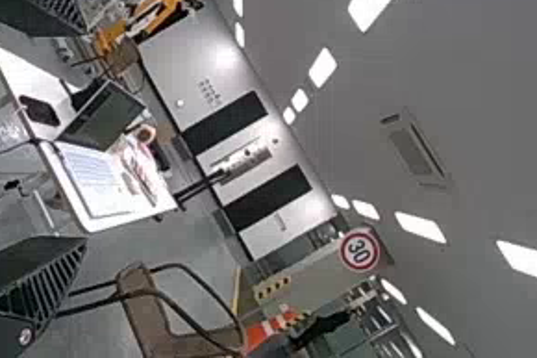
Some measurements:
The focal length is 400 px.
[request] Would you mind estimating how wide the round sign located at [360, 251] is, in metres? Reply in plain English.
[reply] About 0.47 meters, judging by the image.
